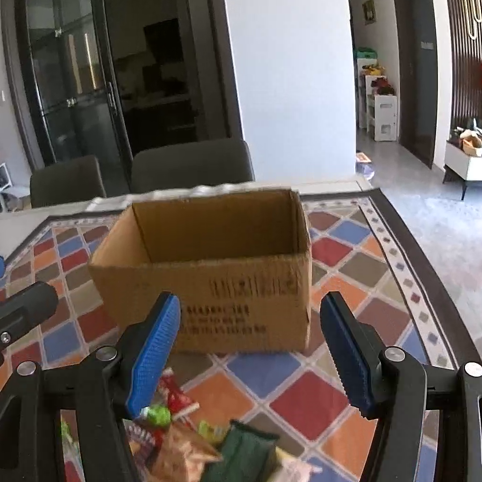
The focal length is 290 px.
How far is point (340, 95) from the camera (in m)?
1.34
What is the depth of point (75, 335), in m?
0.37
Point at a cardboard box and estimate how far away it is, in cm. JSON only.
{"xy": [241, 236], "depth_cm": 41.0}
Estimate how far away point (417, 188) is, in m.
2.20
